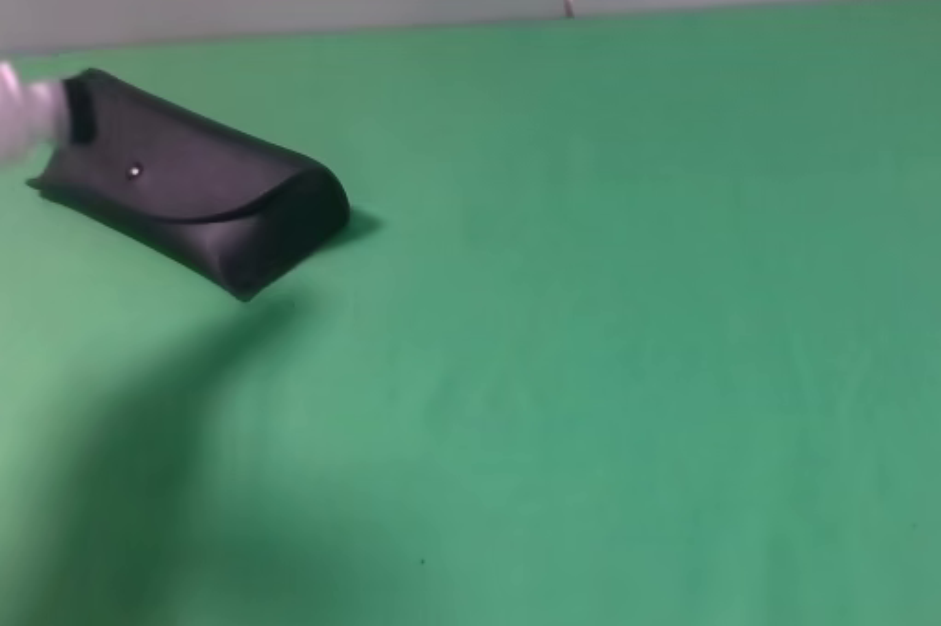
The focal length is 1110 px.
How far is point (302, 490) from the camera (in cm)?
45.4
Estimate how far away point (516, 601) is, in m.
0.41
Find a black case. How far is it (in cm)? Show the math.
Location: (194, 190)
Opposite edges: (157, 250), (220, 123)
Size in pixels = sqrt((220 - 157)^2 + (250 - 123)^2) = 142 px
Real size: about 7.0 cm
Depth = focal length * real size / size in pixels = 1110 * 7.0 / 142 = 54.7 cm
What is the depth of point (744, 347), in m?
0.48
